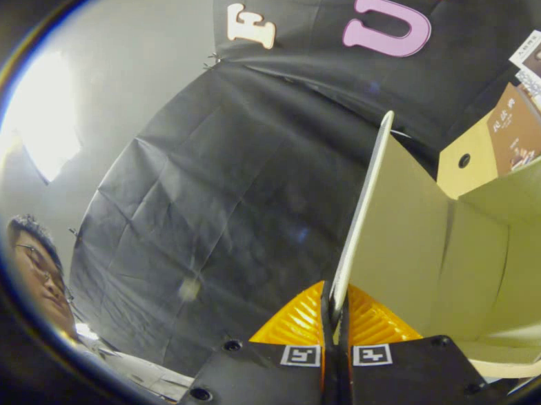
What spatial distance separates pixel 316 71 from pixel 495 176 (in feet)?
2.907

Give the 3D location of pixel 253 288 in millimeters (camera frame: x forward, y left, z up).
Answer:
(683, 70, -312)

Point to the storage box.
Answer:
(530, 248)

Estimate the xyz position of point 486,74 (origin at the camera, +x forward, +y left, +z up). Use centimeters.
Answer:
(36.6, -67.4, 51.3)

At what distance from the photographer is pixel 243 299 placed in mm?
672

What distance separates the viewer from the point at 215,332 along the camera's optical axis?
635 mm

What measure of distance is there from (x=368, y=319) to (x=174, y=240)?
2.620 ft

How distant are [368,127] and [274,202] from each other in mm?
547

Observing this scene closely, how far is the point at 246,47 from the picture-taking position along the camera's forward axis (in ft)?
3.032

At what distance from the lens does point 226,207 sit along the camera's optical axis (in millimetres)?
796

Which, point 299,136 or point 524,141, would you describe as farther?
point 299,136

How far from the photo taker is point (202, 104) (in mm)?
1030

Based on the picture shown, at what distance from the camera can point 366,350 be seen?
0.061m

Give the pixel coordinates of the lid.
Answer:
(366, 206)

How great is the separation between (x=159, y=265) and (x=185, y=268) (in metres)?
0.124

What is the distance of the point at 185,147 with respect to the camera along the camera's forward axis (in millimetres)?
927

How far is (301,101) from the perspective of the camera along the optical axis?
927 millimetres

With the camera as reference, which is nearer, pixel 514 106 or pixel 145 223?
pixel 514 106

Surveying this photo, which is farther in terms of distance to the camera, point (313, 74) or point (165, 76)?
point (165, 76)
